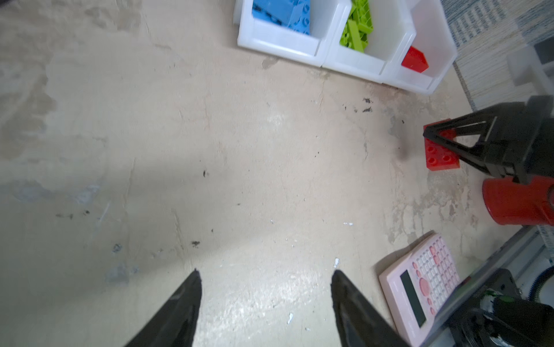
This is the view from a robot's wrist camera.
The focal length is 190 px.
ok so the spot at pixel (488, 288) and the spot at pixel (350, 300), which one is further away from the camera in this shot
a: the spot at pixel (488, 288)
b: the spot at pixel (350, 300)

a

How far does the camera sit from the spot at pixel (107, 120)?
a: 18.5 cm
b: 26.2 cm

a

Give the depth of the spot at pixel (282, 168) relative to the camera.
a: 46.4 cm
b: 24.2 cm

b

Which object lies further away from the lens, the spot at pixel (164, 218) or the spot at pixel (295, 239)?
a: the spot at pixel (164, 218)
b: the spot at pixel (295, 239)

b

Find the depth of the spot at pixel (138, 272).
a: 16.7 cm
b: 32.5 cm

a

